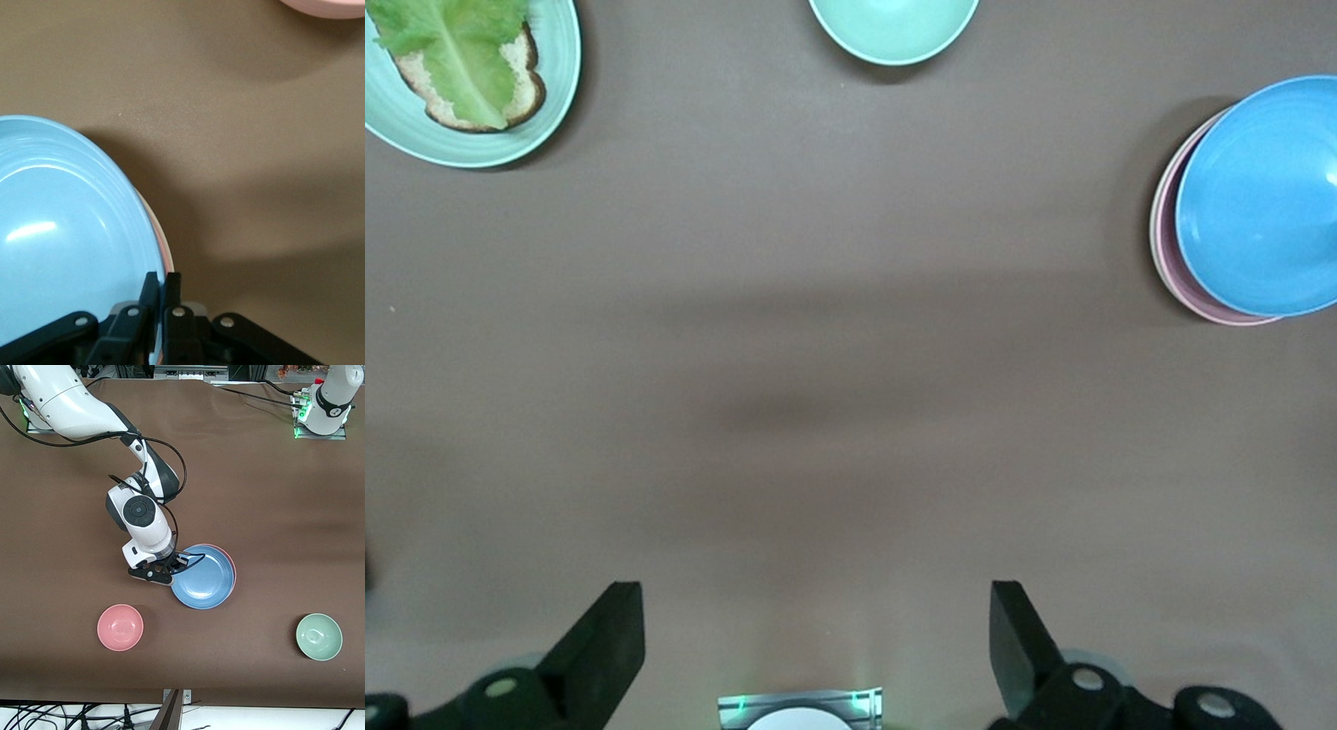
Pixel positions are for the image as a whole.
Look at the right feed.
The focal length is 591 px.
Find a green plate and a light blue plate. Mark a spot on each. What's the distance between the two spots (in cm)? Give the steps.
Green plate: pixel (555, 91), depth ~ 47.1 cm
Light blue plate: pixel (1261, 200), depth ~ 53.7 cm
Gap in the image plane ~ 62.0 cm
Depth gap = 53.7 - 47.1 = 6.6 cm
Total distance = sqrt(gap in the image plane**2 + depth gap**2) = sqrt(62.0**2 + 6.6**2) = 62.4 cm
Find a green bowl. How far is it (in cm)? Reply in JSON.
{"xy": [895, 23], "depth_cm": 47.0}
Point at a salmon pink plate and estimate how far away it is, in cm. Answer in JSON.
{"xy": [1178, 272], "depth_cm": 54.6}
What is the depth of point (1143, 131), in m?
0.52
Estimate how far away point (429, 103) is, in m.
0.46
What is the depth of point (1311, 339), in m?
0.59
